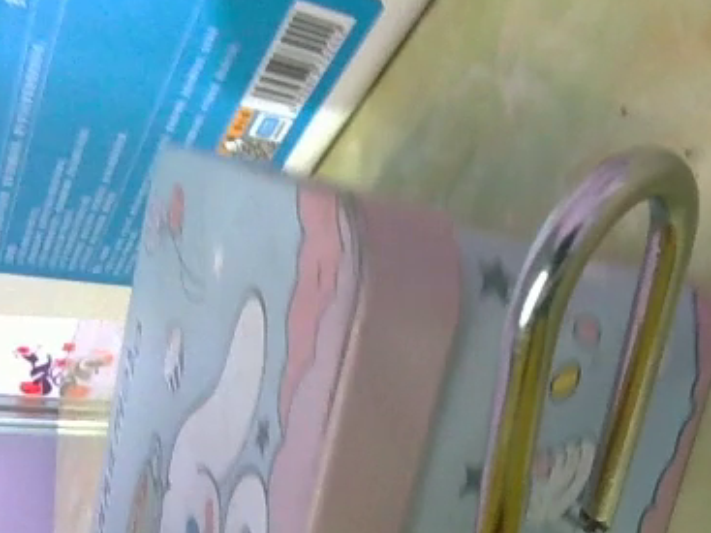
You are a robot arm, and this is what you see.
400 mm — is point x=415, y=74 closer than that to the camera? Yes.
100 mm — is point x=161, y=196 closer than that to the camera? No.
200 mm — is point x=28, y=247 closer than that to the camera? No.
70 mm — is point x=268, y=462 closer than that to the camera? No.
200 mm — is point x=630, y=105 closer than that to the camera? Yes.
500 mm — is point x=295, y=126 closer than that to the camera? Yes.
